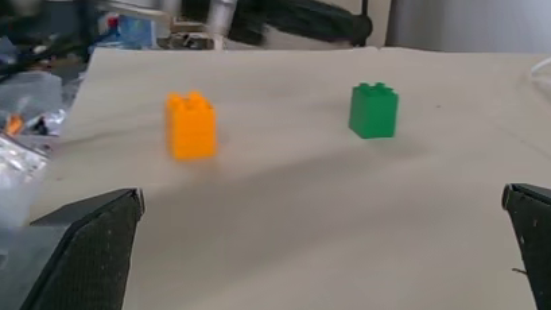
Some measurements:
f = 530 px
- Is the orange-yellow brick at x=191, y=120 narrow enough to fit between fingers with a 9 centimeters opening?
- yes
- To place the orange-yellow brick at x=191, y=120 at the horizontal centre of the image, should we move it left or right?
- right
